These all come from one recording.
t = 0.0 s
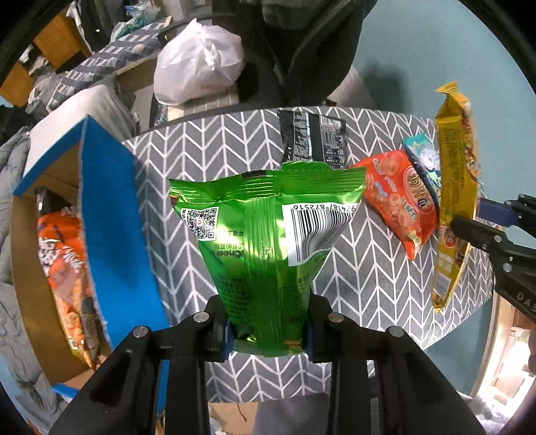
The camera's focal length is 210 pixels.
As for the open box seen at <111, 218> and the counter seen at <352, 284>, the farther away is the counter.
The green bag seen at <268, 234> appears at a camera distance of 68 millimetres.
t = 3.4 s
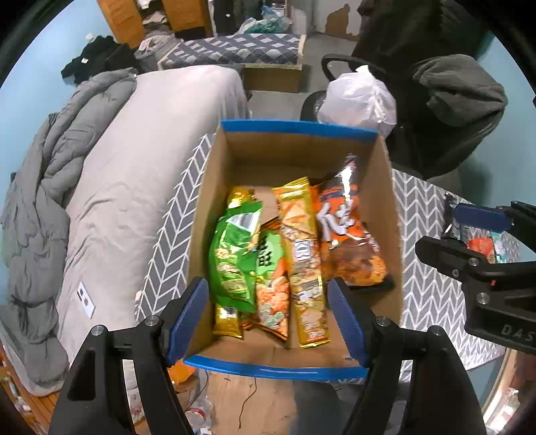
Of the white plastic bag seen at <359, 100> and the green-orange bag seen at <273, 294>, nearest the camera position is the green-orange bag.
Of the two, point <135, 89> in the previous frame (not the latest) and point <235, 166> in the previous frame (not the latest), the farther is point <135, 89> in the previous frame (not the latest).
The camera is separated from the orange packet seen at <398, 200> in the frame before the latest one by 210 millimetres.
